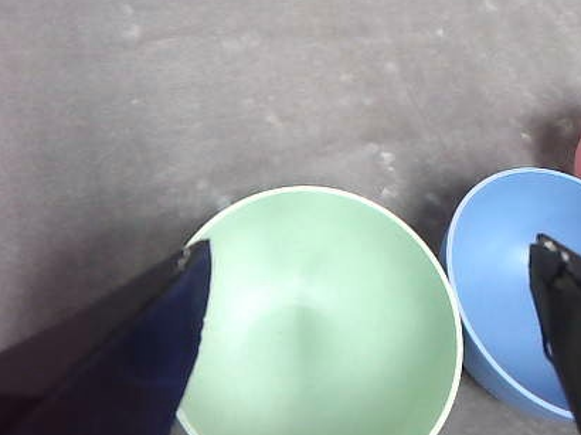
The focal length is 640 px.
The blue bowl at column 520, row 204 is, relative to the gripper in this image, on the right.
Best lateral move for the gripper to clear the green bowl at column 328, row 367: right.
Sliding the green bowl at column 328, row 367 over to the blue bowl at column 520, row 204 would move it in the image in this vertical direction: up.
